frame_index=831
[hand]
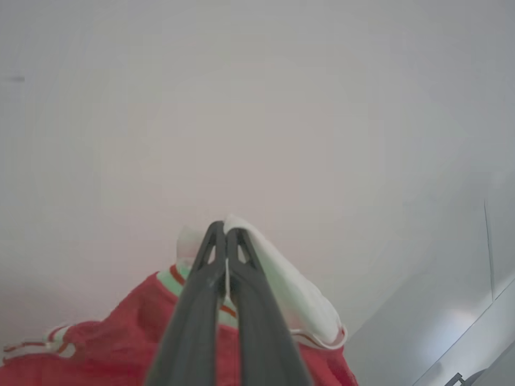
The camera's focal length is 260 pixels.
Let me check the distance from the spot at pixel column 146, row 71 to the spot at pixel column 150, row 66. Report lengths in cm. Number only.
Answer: 0.7
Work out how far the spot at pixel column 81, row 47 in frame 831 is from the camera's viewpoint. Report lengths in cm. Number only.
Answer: 23.0
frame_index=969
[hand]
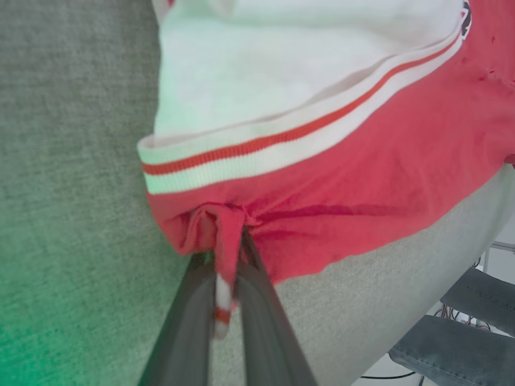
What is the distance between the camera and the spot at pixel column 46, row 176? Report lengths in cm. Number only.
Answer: 5.8
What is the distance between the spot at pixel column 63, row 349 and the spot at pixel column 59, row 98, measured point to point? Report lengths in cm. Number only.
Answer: 6.8
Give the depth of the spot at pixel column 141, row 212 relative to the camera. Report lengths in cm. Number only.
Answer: 7.4
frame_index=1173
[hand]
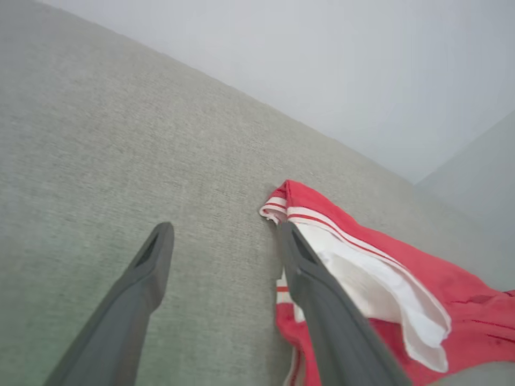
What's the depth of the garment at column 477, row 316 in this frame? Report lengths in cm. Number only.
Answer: 27.0
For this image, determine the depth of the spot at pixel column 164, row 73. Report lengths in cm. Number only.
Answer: 31.2
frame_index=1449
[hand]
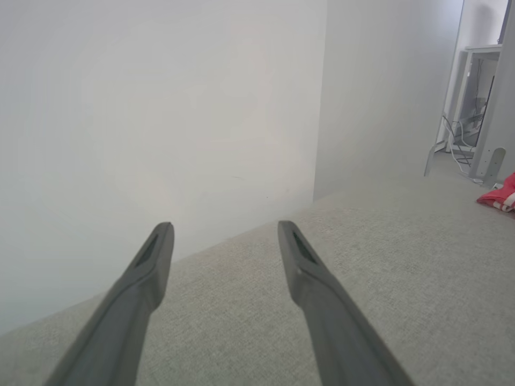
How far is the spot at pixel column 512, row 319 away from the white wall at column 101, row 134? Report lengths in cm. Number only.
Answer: 46.2
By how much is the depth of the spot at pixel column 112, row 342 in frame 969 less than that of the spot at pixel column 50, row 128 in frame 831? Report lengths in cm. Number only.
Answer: 16.3
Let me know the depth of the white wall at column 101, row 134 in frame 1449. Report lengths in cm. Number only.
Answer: 34.3
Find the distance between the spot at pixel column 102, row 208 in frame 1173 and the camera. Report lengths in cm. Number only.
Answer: 15.8
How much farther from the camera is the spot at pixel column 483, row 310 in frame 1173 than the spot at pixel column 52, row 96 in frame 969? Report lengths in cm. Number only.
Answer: 21.9
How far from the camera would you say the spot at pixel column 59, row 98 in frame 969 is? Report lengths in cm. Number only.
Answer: 5.8
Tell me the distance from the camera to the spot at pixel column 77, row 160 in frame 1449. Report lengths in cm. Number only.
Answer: 33.0
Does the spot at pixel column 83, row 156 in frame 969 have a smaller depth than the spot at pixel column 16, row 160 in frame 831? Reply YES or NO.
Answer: YES
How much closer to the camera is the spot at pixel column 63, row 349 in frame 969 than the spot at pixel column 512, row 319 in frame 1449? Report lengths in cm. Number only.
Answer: 12.9
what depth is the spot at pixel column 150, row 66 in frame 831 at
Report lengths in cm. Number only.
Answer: 25.8
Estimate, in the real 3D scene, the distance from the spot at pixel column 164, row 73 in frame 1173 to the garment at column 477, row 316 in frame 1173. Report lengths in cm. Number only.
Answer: 43.4
